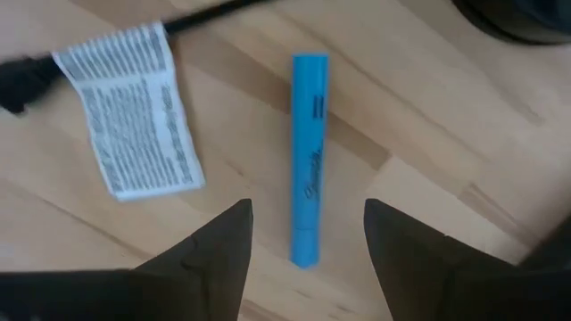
<question>Compute the depth of the blue marker in camera coordinates. (in m) Leave out the unit.</question>
<answer>0.151</answer>
<question>I'm aiming for the white printed card: left or right from here?</question>
<answer>left</answer>
<question>Determine if the end effector, advanced 0.1 m along its pointing direction, would still be short of the white printed card.</question>
<answer>No.</answer>
<question>Vertical offset of the white printed card w.r.t. gripper axis, end-effector frame. (in m) Leave out the unit. Count up as positive.</question>
<answer>0.028</answer>
